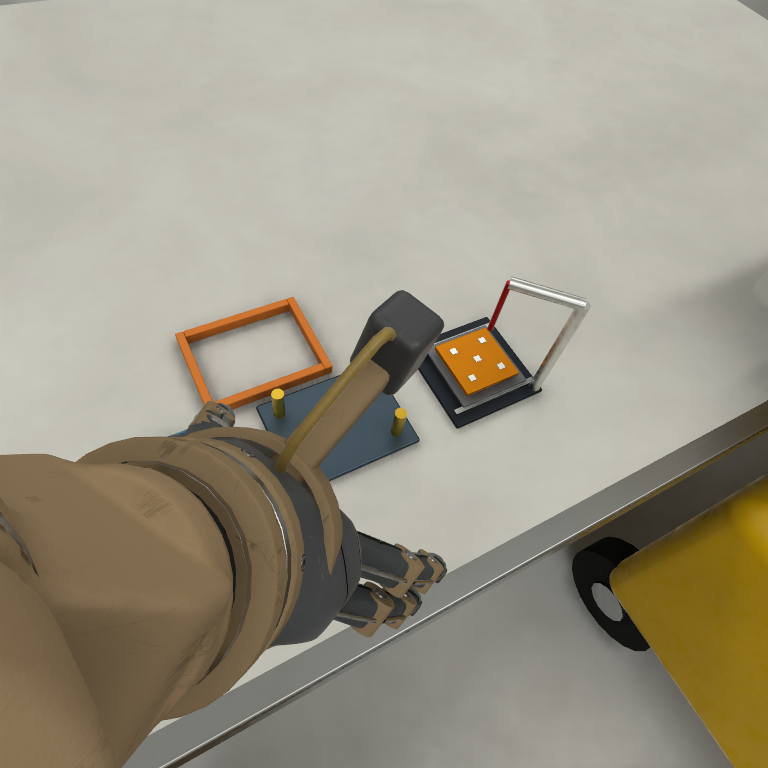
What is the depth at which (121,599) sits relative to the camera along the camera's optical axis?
76mm

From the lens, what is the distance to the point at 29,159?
984 millimetres

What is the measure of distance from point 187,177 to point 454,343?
571 millimetres

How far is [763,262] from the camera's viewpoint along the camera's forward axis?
1.043m

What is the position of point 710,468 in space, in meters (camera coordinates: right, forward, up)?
(1.028, 1.787, -0.266)

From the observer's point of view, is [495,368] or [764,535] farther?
[764,535]

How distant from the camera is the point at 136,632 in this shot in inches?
3.11

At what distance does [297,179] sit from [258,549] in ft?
3.301

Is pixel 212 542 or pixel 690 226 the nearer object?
pixel 212 542

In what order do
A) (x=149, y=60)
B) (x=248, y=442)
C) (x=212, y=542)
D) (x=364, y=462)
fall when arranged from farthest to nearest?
(x=149, y=60) > (x=364, y=462) > (x=248, y=442) > (x=212, y=542)

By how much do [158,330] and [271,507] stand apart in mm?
764

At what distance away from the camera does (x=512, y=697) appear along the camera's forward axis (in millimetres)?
1378

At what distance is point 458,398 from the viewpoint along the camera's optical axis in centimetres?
79.0

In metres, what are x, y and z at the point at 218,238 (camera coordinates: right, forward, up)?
(-0.271, 0.930, 0.239)

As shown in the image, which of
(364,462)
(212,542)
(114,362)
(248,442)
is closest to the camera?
(212,542)

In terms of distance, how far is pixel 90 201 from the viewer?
0.945 m

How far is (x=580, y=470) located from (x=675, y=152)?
0.828 metres

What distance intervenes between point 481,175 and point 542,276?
26.8 centimetres

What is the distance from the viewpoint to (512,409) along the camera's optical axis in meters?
0.811

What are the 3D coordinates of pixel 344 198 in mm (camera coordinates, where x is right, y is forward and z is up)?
(-71, 1016, 332)

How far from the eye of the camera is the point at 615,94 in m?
1.308

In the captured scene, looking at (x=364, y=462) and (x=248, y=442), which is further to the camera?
(x=364, y=462)

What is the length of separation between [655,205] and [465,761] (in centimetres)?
127.1
